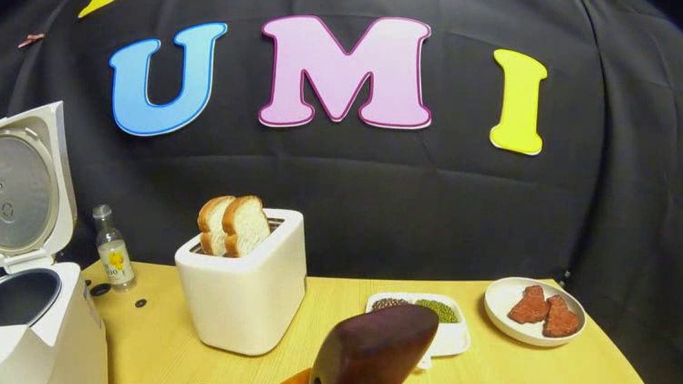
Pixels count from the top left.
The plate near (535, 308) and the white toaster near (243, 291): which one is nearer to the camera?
The white toaster is nearer.
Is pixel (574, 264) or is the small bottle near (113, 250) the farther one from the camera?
Pixel (574, 264) is farther.
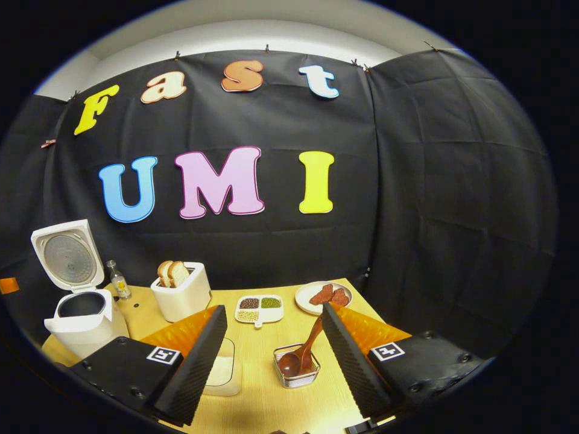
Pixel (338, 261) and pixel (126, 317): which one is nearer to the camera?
Pixel (126, 317) is nearer.
